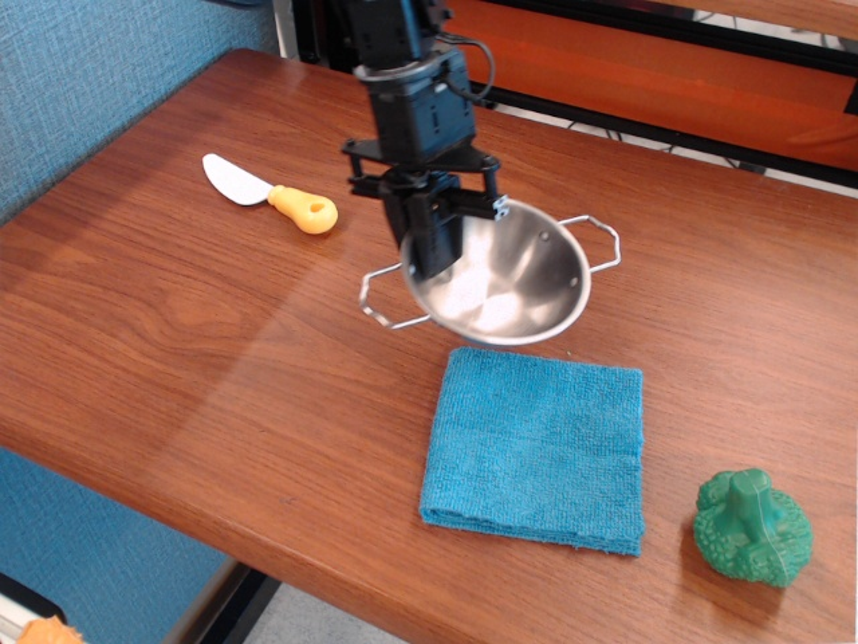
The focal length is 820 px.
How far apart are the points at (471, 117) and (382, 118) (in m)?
0.047
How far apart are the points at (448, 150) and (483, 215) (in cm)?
3.8
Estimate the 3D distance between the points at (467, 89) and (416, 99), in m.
0.036
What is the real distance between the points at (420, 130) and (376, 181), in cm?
5.6
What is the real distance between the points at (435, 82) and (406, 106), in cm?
2.0
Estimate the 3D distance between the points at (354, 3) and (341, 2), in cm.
1.2
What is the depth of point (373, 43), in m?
0.372
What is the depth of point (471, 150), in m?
0.394
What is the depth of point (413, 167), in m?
0.398
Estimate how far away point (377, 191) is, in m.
0.438
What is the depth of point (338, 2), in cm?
37.0
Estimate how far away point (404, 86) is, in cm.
37.5
